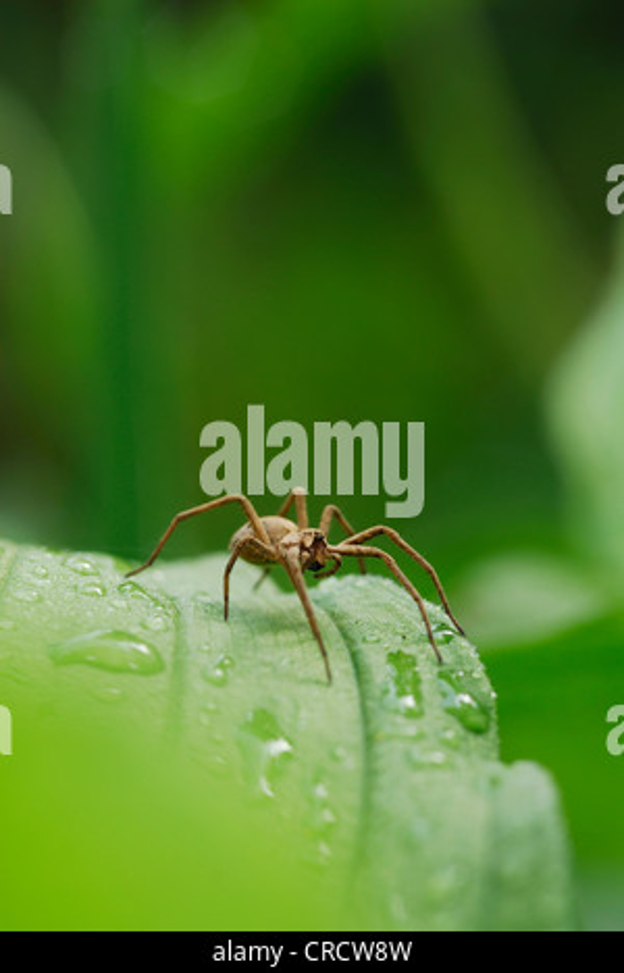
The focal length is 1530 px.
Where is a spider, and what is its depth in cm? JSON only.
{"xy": [306, 551], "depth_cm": 20.5}
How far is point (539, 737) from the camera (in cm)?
20.9
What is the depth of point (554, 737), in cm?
20.8
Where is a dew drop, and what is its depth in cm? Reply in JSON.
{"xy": [109, 653], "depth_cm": 15.9}
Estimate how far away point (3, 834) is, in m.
0.125
